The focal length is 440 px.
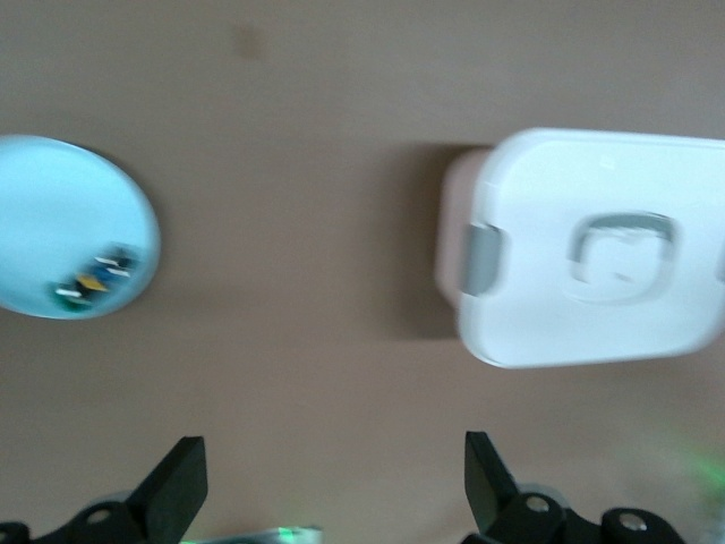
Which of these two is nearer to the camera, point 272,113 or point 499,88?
point 272,113

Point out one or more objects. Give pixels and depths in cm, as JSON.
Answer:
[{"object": "box", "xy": [594, 244], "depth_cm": 44.4}]

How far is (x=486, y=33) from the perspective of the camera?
496mm

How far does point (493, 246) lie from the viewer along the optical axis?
0.405 m

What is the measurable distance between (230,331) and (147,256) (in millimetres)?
129

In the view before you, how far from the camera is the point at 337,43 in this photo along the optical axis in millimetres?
464

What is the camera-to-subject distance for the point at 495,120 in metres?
0.528

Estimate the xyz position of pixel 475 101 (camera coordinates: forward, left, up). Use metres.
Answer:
(0.516, -0.129, 0.207)

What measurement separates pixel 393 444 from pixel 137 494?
0.567 m

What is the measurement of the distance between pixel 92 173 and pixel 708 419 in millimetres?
1027

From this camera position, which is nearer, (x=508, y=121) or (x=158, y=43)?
(x=158, y=43)

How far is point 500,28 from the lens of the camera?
0.498 meters

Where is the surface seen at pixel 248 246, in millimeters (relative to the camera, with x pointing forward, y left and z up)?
(508, 136, 35)

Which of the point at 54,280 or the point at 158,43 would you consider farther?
the point at 54,280

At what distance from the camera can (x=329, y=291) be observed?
547mm

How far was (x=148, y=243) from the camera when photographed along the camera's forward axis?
470mm

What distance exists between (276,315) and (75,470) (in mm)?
319

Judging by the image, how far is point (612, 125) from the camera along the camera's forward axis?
0.565m
